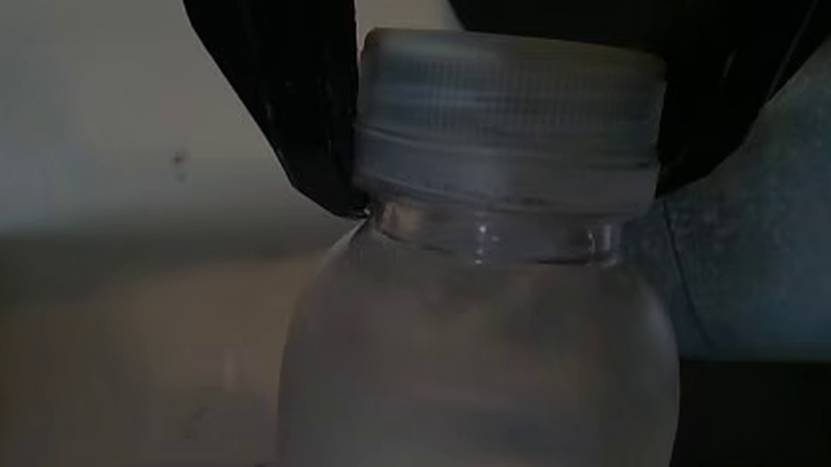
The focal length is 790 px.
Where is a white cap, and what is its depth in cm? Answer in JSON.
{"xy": [493, 123], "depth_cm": 8.3}
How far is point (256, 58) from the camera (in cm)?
7.6
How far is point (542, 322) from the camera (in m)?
0.10
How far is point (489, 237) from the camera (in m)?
0.09
